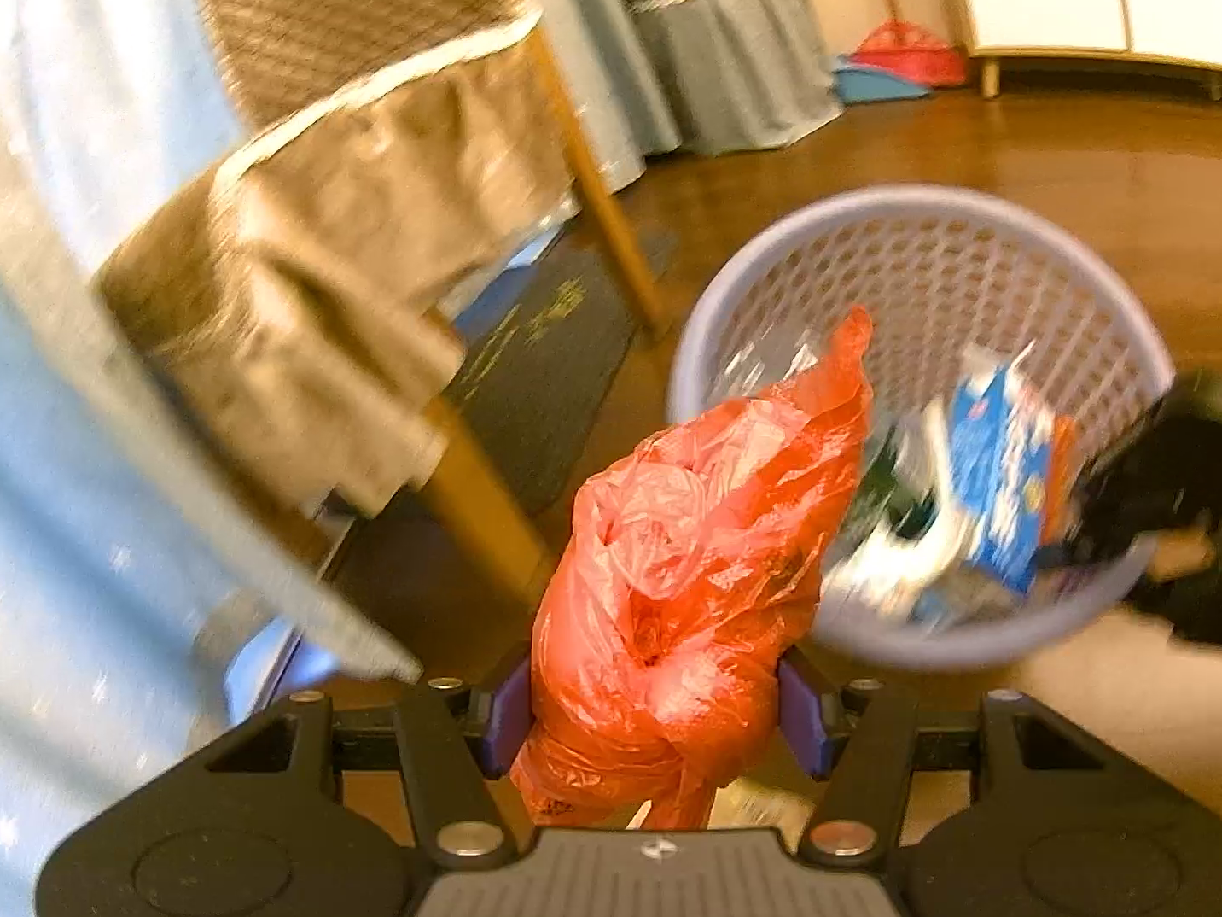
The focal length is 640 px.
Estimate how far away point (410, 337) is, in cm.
28.8
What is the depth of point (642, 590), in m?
0.13
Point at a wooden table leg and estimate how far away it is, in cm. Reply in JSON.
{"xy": [612, 231], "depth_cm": 63.4}
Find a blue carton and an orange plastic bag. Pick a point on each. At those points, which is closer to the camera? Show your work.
Blue carton: at (999, 462), depth: about 27.1 cm
Orange plastic bag: at (688, 574), depth: about 13.1 cm
Depths: 13.1 < 27.1
Answer: orange plastic bag
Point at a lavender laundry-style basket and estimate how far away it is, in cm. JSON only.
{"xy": [916, 201], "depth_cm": 27.6}
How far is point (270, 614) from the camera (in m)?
0.57
